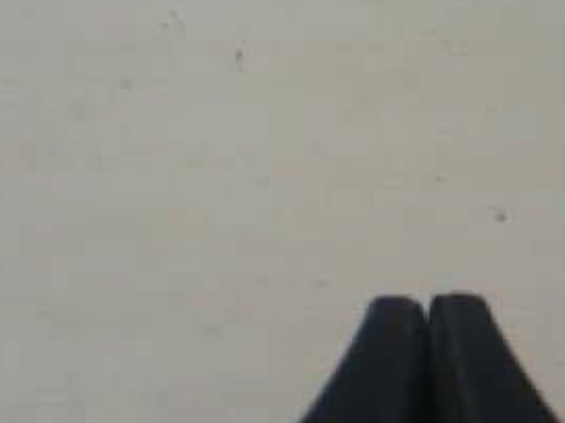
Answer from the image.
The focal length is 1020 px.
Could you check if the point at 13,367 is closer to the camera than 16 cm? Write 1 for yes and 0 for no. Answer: 0
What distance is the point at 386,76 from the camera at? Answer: 50.9 cm
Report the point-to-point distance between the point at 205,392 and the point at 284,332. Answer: 3.5 cm
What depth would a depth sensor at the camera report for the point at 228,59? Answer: 53.6 cm
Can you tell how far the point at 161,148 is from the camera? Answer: 47.4 cm
